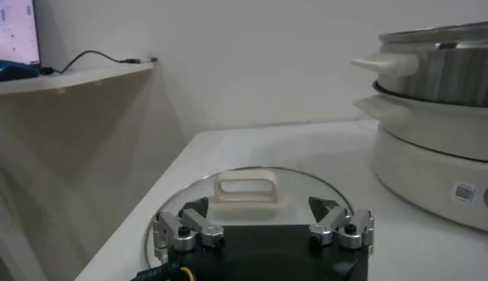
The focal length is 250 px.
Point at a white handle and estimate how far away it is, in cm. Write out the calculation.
Location: (393, 64)
Edges: (351, 63), (418, 65)
Span in the image = sqrt((418 - 351)^2 + (65 - 63)^2) = 67 px
True span: about 8.3 cm
Depth = focal length * true span / span in the image = 250 * 8.3 / 67 = 31.0 cm
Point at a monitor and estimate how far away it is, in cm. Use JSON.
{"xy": [19, 44], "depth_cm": 66.4}
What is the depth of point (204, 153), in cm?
59.2
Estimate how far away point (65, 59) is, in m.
0.729
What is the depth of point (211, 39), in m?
0.663
